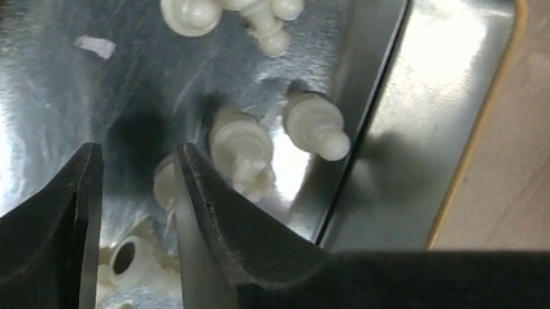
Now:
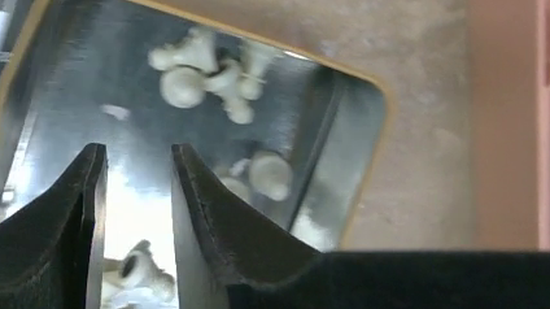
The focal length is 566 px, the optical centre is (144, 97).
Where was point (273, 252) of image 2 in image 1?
on the gripper
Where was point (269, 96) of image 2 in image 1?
[312, 18]
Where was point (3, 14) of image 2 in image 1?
out of view
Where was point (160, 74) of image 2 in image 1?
out of view
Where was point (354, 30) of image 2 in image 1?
out of view
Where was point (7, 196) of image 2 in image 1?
out of view
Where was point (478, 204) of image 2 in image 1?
out of view
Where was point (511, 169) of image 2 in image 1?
out of view
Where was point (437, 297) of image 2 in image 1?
on the gripper
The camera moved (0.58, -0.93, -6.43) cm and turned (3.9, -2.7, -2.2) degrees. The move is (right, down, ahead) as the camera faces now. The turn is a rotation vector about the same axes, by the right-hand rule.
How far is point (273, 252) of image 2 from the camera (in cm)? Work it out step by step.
In image 1: it moves with the camera, so can't triangulate
Estimated depth ≈ 7.8 cm
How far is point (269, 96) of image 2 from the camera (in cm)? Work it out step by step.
In image 1: (312, 18)
Lens distortion: small
Without the rotation = (312, 18) rotated by (-3.9, 2.7, 2.2) degrees = (342, 63)
Disparity in x = 342 − 269 = 73 px
Pixels from centre = 342 − 144 = 198 px
Depth = (focal length × move right − pixels from centre × move ahead) / disparity = (566 × 0.58 − 198 × (-6.43)) / 73 = (328.28 − (-1273.14)) / 73 = 1601.42 / 73 = 21.9 cm
